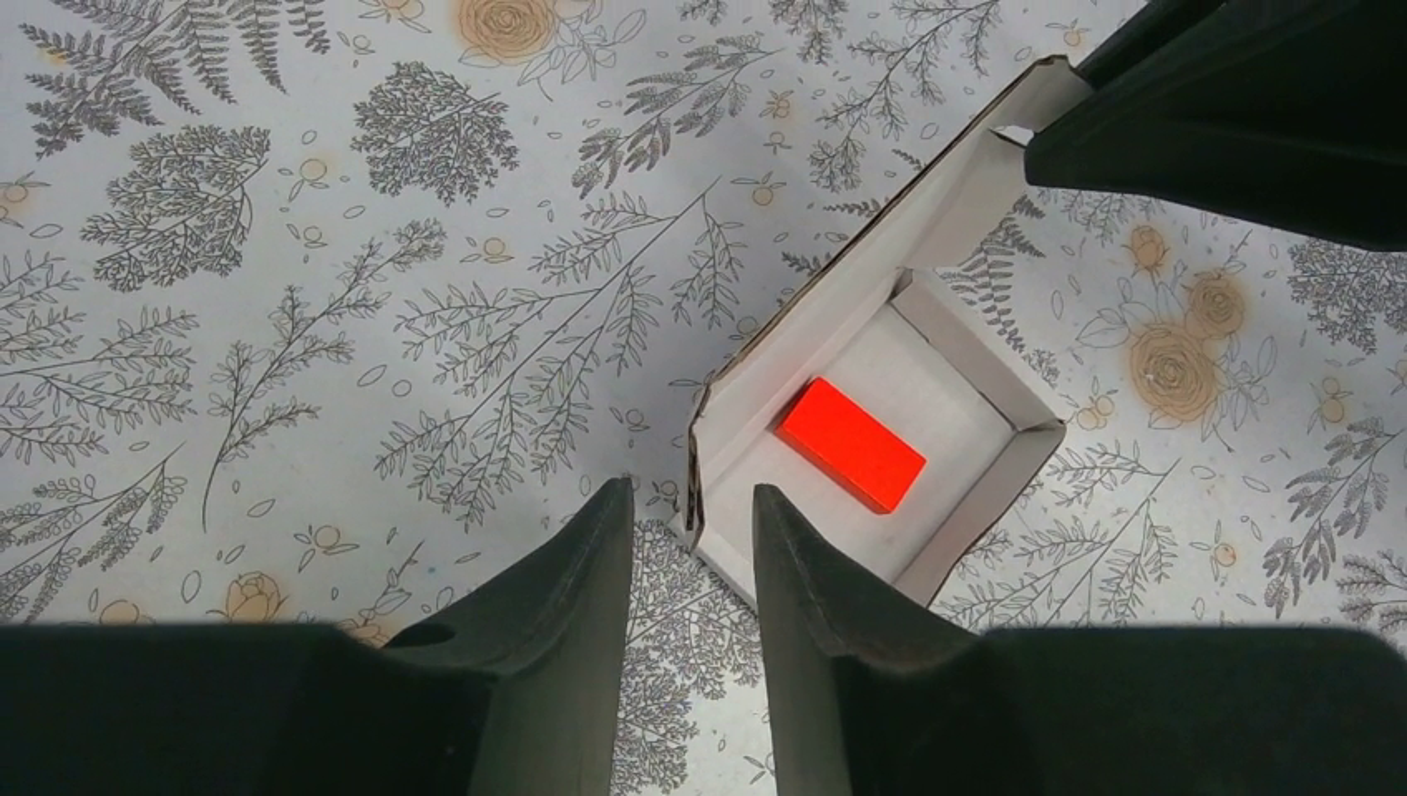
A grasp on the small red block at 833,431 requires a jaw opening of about 0.026m.
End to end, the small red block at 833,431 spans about 0.050m.
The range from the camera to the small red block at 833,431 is 0.255m.
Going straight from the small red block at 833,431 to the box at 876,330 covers 0.053m.
